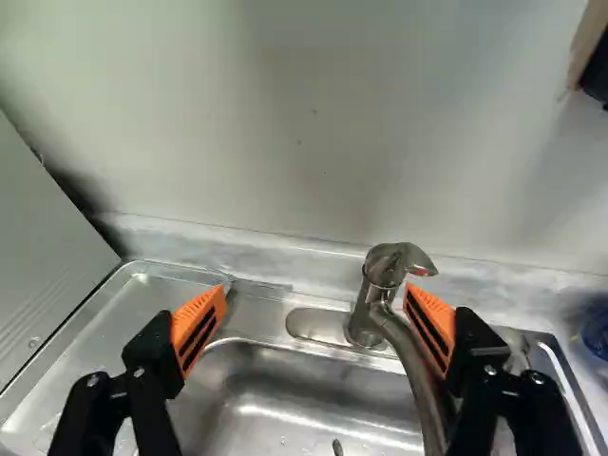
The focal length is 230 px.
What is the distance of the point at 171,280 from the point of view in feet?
1.430

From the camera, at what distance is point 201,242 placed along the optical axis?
416 millimetres

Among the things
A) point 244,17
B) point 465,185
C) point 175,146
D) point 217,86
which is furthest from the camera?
point 175,146

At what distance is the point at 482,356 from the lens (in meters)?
0.107

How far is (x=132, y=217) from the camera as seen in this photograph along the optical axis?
433 millimetres

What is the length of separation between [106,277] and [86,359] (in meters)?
0.144

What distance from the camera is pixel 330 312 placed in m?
0.385

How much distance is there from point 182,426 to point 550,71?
0.592 meters

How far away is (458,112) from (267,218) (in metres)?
0.289

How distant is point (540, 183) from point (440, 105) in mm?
158

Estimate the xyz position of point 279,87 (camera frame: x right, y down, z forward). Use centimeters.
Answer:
(-3.5, -16.3, 24.4)

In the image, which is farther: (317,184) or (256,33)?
(317,184)

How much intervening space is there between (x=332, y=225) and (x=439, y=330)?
250mm

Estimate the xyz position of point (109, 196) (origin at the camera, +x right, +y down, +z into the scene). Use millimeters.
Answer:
(-375, -77, 413)

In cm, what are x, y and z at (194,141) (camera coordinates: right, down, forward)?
(-16.0, -13.2, 30.6)

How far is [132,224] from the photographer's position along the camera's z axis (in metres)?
0.428

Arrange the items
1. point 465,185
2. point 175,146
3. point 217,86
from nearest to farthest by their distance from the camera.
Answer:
1. point 217,86
2. point 465,185
3. point 175,146

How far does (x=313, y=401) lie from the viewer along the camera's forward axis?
0.422 metres

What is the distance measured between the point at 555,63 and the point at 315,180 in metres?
0.257

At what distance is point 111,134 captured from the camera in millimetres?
322

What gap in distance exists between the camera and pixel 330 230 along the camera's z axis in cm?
37.2

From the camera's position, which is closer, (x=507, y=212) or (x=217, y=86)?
(x=217, y=86)
